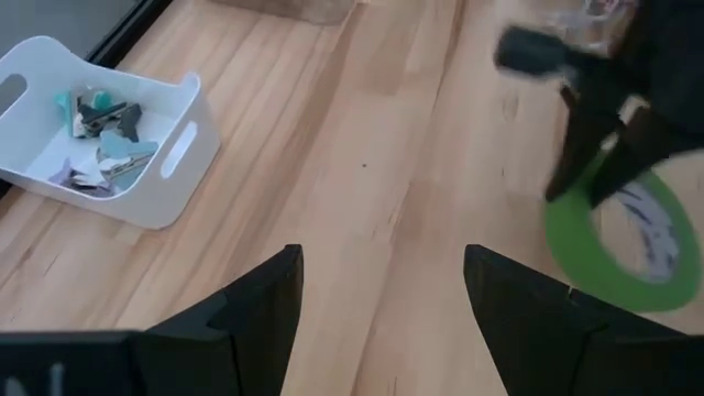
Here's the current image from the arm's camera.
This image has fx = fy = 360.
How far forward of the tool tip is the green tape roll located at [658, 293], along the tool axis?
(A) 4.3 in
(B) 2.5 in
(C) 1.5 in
(A) 4.3 in
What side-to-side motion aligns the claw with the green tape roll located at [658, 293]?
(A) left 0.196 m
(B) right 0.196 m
(B) right 0.196 m
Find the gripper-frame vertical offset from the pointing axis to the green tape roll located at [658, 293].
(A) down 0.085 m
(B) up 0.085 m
(A) down 0.085 m
